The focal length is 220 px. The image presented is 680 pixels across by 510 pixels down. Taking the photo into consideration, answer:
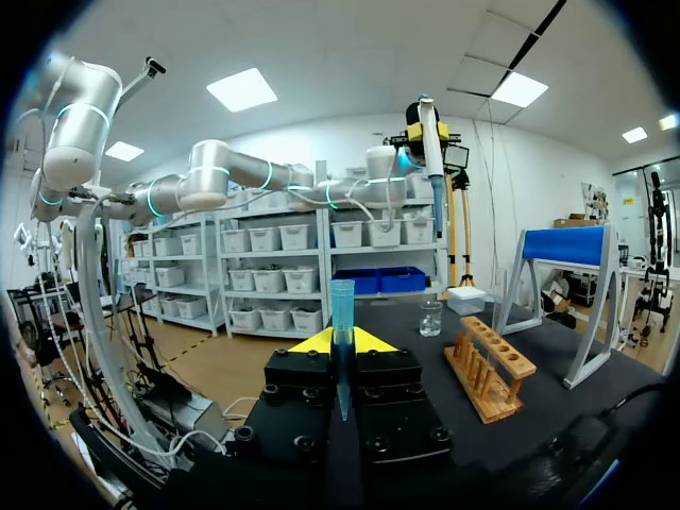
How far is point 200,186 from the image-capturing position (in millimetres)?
456

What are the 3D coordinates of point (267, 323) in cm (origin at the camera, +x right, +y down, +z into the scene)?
(-80.9, 79.1, 216.6)

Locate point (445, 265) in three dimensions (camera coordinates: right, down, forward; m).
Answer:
(1.147, 0.192, 2.359)

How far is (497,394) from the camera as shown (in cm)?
23.1

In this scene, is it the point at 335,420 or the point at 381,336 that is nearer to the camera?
the point at 335,420

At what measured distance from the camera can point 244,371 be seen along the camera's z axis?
154.3 cm

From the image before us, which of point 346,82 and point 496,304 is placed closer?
point 496,304

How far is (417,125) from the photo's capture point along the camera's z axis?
28.9cm

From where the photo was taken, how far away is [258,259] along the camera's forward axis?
8.643 ft

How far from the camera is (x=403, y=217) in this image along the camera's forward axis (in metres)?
1.969

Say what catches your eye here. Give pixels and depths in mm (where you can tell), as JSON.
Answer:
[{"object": "rack", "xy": [491, 372], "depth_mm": 231}, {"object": "beaker", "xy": [430, 317]}]

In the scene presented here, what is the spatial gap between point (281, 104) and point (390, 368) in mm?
2789

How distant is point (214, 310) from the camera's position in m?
2.360

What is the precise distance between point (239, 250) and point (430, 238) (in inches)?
74.98

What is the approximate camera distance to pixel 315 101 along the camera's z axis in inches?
85.30

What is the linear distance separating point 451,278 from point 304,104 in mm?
2442

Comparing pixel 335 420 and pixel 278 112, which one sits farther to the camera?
pixel 278 112

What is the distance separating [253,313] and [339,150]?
210.4cm
